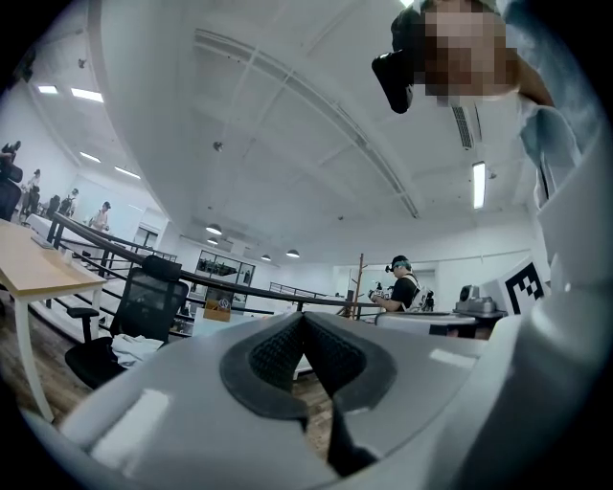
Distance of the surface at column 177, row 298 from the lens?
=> Seen from the camera, the surface at column 177, row 298 lies at a depth of 0.86 metres.
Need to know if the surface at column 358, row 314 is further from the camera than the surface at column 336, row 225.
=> no
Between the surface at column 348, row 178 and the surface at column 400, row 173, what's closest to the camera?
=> Of the surface at column 348, row 178 and the surface at column 400, row 173, the camera is closer to the surface at column 400, row 173.
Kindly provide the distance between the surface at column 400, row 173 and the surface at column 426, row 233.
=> The estimated distance from the surface at column 426, row 233 to the surface at column 400, row 173 is 2.12 metres.
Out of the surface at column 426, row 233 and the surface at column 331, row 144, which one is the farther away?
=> Of the surface at column 426, row 233 and the surface at column 331, row 144, the camera is farther from the surface at column 426, row 233.
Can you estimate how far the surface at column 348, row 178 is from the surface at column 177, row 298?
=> The distance of the surface at column 177, row 298 from the surface at column 348, row 178 is about 3.60 metres.
